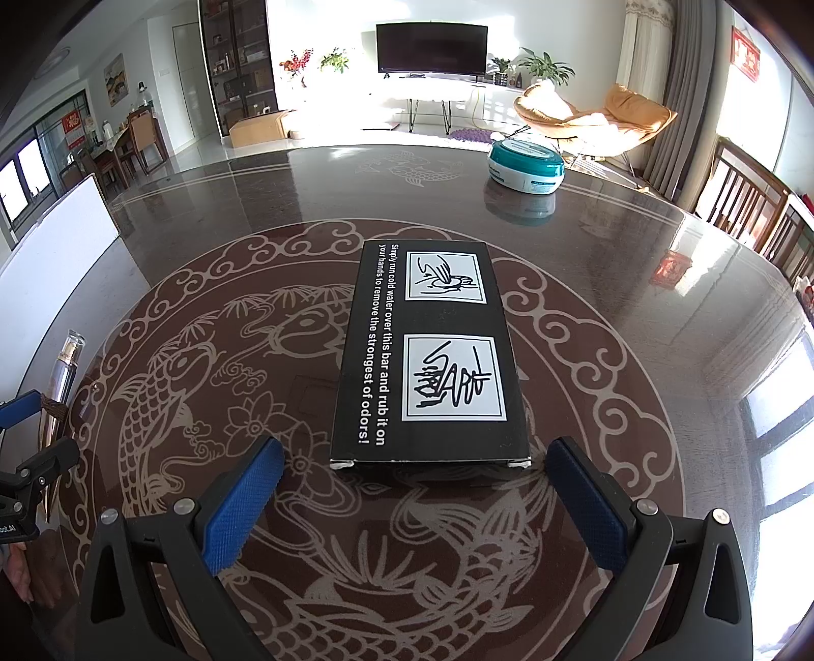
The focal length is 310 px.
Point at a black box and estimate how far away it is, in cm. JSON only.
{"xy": [428, 382], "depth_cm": 9.5}
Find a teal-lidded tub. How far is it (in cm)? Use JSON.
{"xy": [524, 166], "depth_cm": 22.5}
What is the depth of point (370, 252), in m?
0.13
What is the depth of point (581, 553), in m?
0.09
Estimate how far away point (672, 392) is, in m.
0.13
